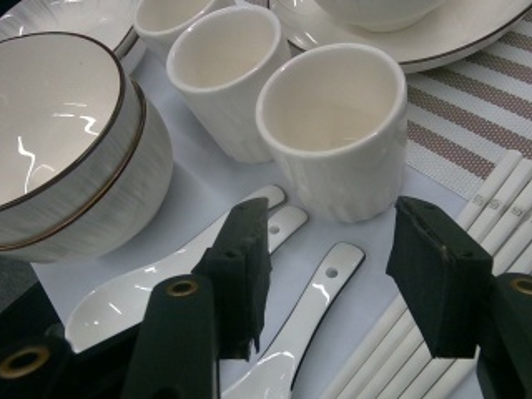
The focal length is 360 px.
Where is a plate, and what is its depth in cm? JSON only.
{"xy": [466, 24], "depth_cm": 23.7}
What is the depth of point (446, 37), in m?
0.236
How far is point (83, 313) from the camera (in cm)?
19.0
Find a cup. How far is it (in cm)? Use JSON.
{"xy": [331, 102], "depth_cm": 18.4}
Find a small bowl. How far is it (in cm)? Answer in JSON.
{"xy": [118, 211], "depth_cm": 17.6}
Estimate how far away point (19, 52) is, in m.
0.194
